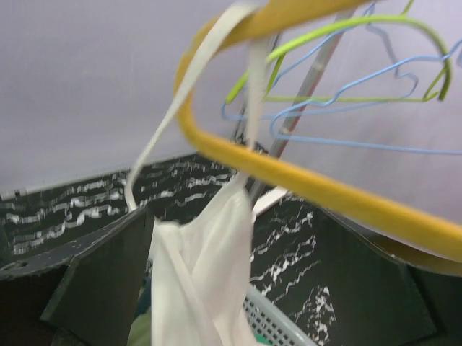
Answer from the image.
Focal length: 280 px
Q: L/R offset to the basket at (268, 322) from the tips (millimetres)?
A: right 52
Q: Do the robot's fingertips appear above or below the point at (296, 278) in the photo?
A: above
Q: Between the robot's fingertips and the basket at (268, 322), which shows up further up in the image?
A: the robot's fingertips
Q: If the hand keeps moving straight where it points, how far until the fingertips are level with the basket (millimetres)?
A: 17
